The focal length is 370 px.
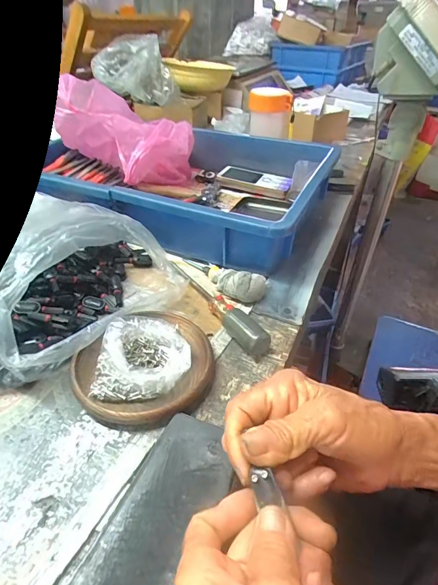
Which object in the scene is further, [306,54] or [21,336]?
[306,54]

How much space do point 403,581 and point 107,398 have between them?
0.826 ft

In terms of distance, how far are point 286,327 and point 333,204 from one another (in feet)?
0.969

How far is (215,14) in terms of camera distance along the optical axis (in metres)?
1.268

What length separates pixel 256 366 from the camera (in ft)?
1.079

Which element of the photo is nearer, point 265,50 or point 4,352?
point 4,352

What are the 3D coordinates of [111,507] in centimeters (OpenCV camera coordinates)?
(-6.8, 13.5, 23.2)

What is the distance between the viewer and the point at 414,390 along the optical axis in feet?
0.845

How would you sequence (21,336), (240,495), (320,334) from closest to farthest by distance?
1. (240,495)
2. (21,336)
3. (320,334)

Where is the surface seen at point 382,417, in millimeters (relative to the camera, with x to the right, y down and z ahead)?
(94, 72, 213)

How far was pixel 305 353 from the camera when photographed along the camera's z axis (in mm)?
1064

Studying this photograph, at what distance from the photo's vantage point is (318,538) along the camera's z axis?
17.5 cm

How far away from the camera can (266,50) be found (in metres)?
1.370

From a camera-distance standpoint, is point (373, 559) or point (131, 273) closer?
point (373, 559)

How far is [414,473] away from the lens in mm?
222

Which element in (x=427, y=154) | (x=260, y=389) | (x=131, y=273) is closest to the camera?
(x=260, y=389)

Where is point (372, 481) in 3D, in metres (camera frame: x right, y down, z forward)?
(0.090, 0.111, 0.217)

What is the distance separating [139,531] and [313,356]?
0.909 meters

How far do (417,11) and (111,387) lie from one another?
2.062 ft

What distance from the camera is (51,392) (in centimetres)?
30.3

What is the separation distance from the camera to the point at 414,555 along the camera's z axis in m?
0.271

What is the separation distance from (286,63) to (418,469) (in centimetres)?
148.6

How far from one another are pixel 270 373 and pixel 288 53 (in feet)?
4.747
